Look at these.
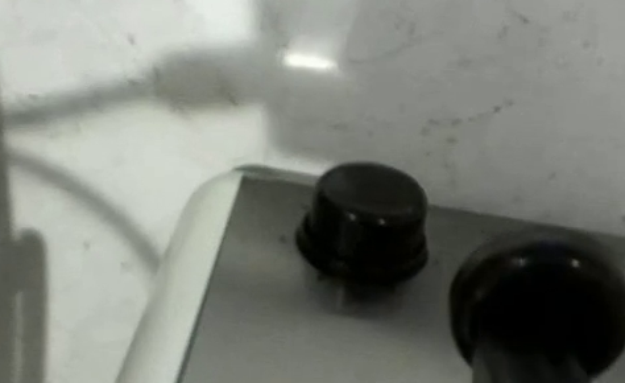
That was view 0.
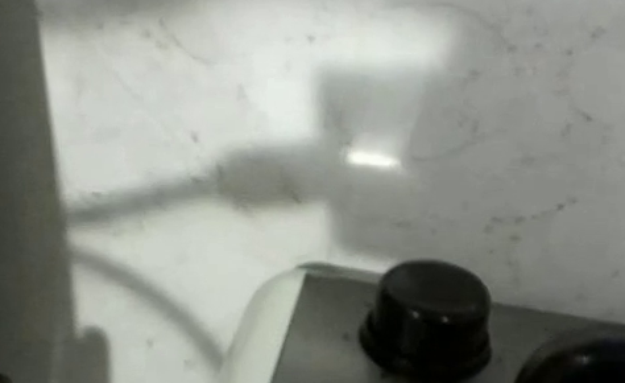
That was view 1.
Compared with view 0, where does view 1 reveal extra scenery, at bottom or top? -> Top
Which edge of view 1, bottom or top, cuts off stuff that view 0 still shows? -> Bottom
